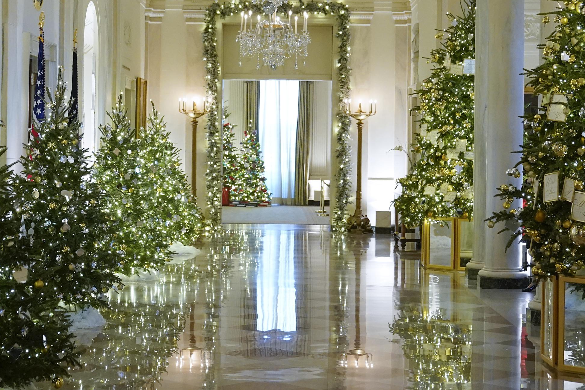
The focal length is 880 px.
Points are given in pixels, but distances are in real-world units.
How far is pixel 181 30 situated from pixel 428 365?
12.1 m

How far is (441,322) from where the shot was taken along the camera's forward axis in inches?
318

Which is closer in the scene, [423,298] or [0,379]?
[0,379]

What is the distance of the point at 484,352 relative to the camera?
6872 millimetres

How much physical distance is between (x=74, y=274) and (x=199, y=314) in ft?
5.41

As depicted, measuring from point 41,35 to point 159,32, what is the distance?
815 centimetres

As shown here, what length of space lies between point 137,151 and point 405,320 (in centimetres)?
403

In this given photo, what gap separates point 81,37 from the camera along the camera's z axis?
436 inches

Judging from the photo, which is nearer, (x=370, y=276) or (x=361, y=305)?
(x=361, y=305)

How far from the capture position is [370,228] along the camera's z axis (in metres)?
16.9

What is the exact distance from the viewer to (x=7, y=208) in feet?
16.7

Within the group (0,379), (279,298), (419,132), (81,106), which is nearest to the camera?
(0,379)

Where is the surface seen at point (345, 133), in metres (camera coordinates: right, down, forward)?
(1.02, -1.18, 16.96)

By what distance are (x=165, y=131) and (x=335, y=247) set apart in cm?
462

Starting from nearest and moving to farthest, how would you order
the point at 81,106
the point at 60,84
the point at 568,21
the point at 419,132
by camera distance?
the point at 568,21 < the point at 60,84 < the point at 81,106 < the point at 419,132

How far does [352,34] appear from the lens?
1723cm

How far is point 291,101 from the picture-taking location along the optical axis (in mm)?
26270

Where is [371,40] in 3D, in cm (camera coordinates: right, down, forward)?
(155, -304, 1722)

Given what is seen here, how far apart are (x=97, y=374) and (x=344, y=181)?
1145 centimetres

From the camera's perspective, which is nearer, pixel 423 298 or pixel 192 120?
pixel 423 298

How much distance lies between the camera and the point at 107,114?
491 inches

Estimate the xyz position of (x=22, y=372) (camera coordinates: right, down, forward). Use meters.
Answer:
(-1.54, 1.01, 5.04)

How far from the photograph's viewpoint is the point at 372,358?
6.58 metres
